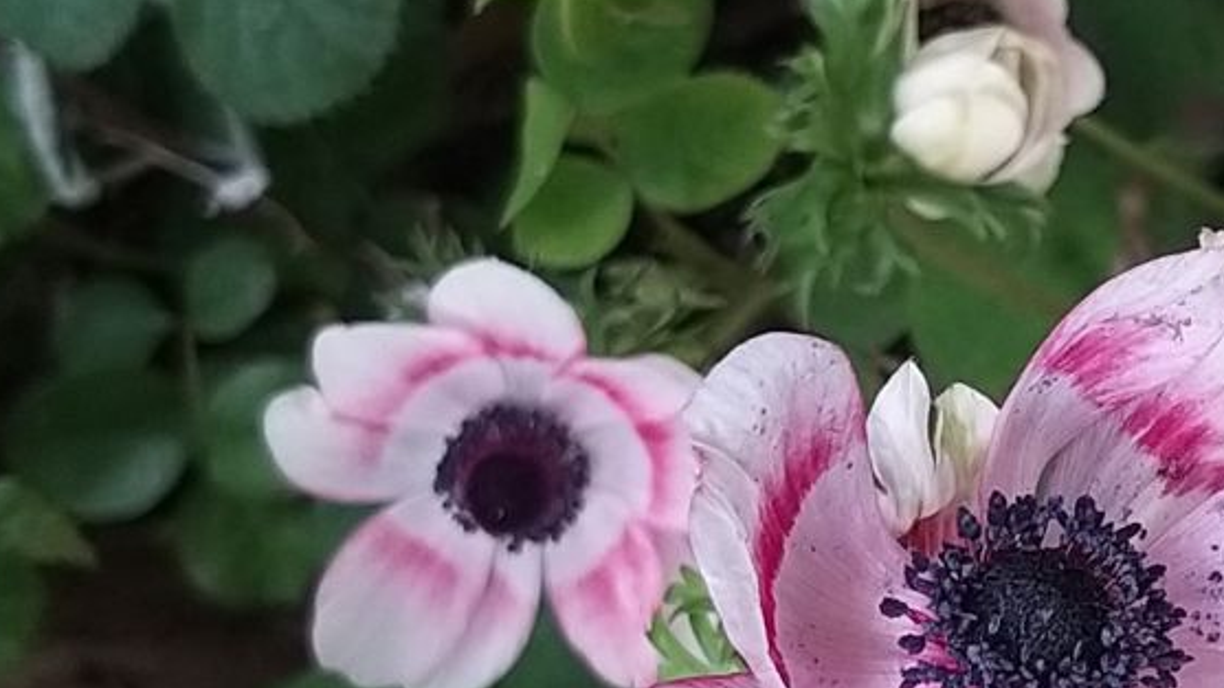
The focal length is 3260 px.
Say how far the dark purple flower center at x=1036, y=625 is from the spot at pixel x=304, y=280. [centimeters] Number only. 11
how far between the spot at pixel x=493, y=95 and the spot at pixel x=987, y=60
[centimeters] Number only. 9
ok so the dark purple flower center at x=1036, y=625 and the spot at pixel x=493, y=95, which one is further away from the camera in this shot spot at pixel x=493, y=95
How much distance separates the camera from the spot at pixel x=987, y=60? [centimeters] Number only. 25
